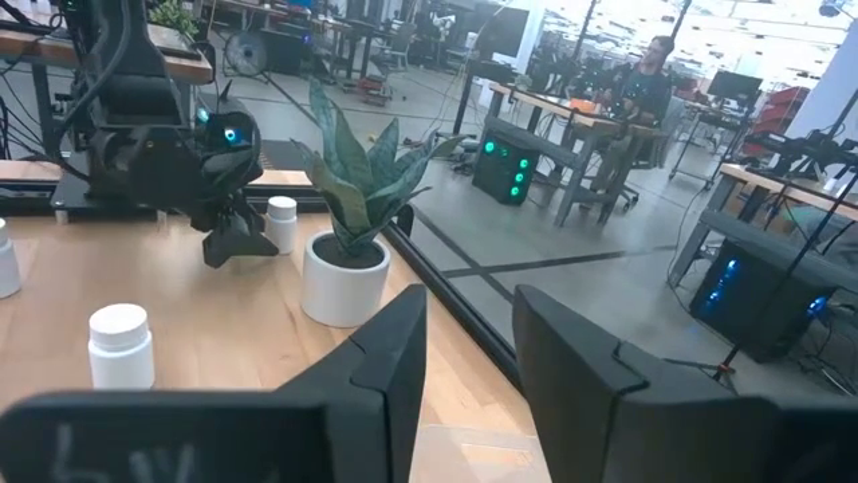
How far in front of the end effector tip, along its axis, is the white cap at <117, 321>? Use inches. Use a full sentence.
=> The white cap at <117, 321> lies ahead of the gripper tips, along the gripper axis, by 7.2 inches.
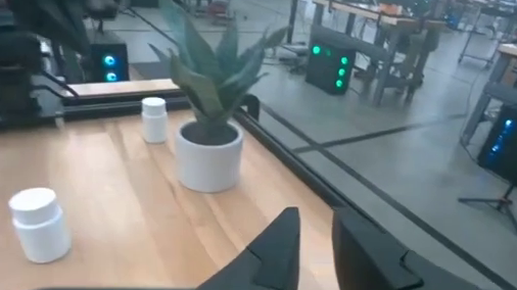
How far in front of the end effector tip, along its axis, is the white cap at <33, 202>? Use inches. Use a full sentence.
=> The white cap at <33, 202> lies ahead of the gripper tips, along the gripper axis, by 7.2 inches.
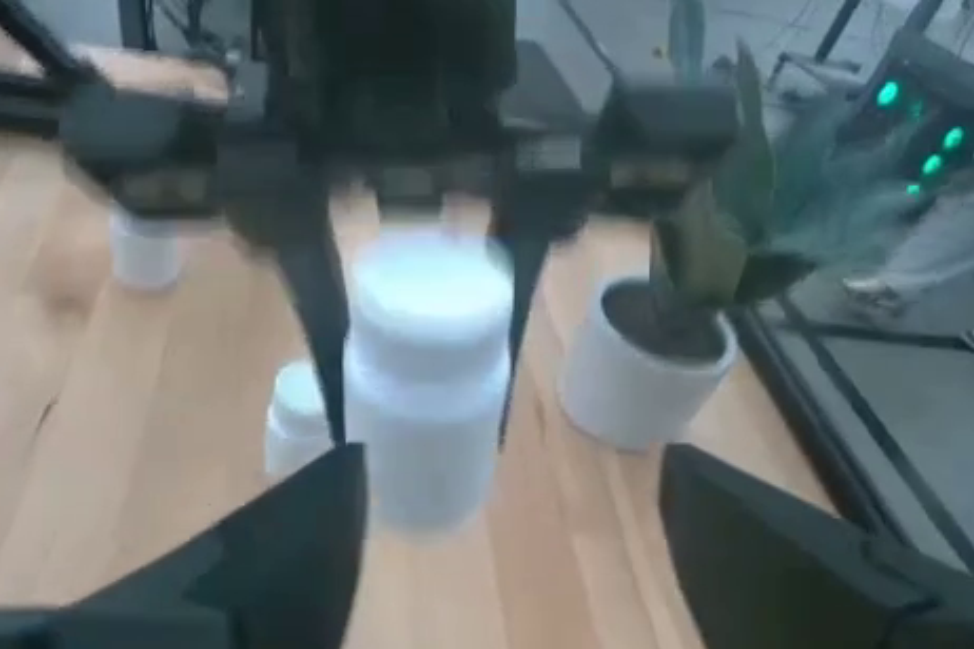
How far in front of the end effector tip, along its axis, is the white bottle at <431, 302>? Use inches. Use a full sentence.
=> The white bottle at <431, 302> lies ahead of the gripper tips, along the gripper axis, by 1.6 inches.
